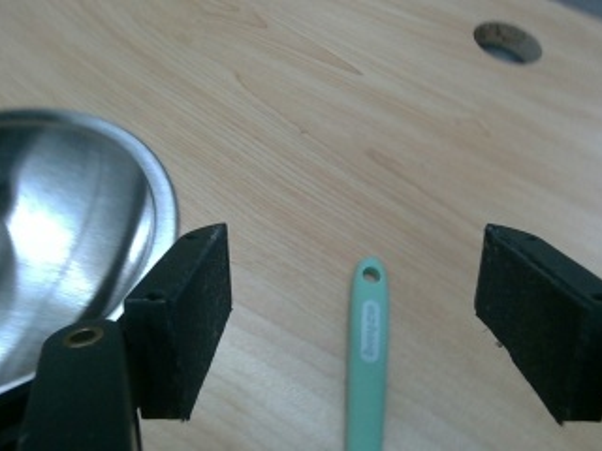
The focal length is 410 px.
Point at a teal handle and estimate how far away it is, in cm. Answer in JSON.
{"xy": [367, 352], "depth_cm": 15.3}
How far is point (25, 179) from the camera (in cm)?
17.9
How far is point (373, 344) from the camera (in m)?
0.155
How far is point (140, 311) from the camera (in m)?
0.064
